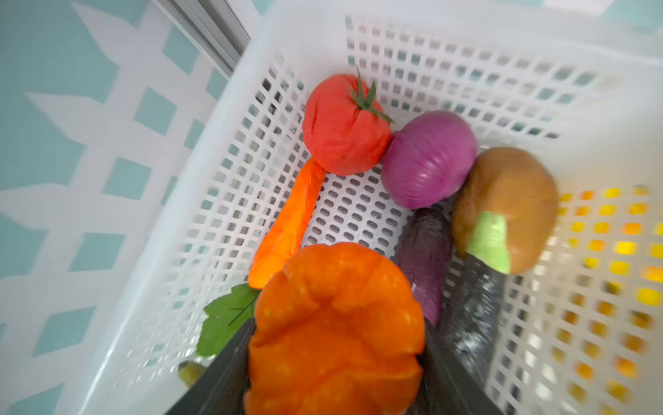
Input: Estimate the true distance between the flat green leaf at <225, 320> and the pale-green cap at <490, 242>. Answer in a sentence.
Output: As the crow flies, the flat green leaf at <225, 320> to the pale-green cap at <490, 242> is 0.191 meters.
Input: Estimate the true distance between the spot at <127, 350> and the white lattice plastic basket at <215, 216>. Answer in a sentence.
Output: As the crow flies, the spot at <127, 350> to the white lattice plastic basket at <215, 216> is 0.095 meters.
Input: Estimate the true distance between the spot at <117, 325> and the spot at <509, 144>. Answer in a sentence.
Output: As the crow flies, the spot at <117, 325> to the spot at <509, 144> is 0.296 meters.
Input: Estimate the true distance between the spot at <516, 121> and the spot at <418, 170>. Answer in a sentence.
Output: As the crow flies, the spot at <516, 121> to the spot at <418, 170> is 0.078 meters.
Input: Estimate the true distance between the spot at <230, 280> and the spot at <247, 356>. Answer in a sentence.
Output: As the crow flies, the spot at <230, 280> to the spot at <247, 356> is 0.143 meters.
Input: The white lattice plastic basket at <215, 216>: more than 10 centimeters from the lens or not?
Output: Yes
